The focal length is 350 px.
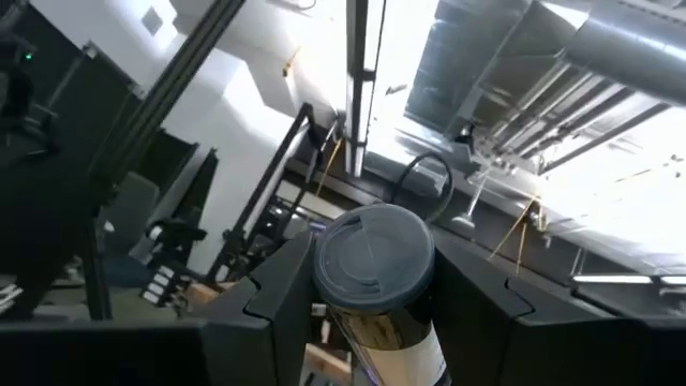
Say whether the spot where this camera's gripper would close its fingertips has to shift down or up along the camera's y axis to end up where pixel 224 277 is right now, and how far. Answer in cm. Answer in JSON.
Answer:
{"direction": "down", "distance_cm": 51.1}

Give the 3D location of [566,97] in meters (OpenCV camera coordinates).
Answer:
(1.664, -0.681, 2.534)

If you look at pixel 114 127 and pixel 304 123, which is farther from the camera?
pixel 114 127

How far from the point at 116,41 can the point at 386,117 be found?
8.804 ft

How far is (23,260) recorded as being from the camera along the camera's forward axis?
1.638 ft

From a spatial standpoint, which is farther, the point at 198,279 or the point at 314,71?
the point at 314,71

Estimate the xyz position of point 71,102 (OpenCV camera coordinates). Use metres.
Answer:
(-2.031, -0.653, 2.577)

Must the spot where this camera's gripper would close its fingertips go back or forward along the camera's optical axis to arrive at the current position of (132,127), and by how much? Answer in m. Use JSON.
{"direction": "forward", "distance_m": 0.453}

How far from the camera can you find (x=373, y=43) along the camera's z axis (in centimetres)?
200.6

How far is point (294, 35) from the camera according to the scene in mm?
3184

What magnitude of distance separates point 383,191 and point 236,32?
2723 mm

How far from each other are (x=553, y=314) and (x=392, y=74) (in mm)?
2930

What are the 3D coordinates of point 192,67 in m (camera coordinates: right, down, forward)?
(-0.260, -0.214, 0.602)

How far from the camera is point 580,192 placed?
3555 mm

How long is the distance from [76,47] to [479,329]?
3282 mm

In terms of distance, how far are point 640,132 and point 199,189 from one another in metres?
4.134

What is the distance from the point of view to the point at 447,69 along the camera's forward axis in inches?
90.04

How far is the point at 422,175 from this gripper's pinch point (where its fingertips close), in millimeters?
4364

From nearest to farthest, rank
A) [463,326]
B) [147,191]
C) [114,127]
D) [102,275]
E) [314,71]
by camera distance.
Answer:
[463,326] < [102,275] < [147,191] < [114,127] < [314,71]

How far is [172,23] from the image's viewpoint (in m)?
3.866

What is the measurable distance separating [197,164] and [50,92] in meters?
1.638

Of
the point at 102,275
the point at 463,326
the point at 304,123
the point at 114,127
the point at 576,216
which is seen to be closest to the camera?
the point at 463,326

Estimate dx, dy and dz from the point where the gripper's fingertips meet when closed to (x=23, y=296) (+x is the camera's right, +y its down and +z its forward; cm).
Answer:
(-47.3, 13.7, 38.9)

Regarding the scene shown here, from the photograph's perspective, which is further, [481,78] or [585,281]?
[585,281]

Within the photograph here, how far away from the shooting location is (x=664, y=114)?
237.9 centimetres

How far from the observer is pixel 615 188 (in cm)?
327.2

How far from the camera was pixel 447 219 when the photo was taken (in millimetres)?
4473
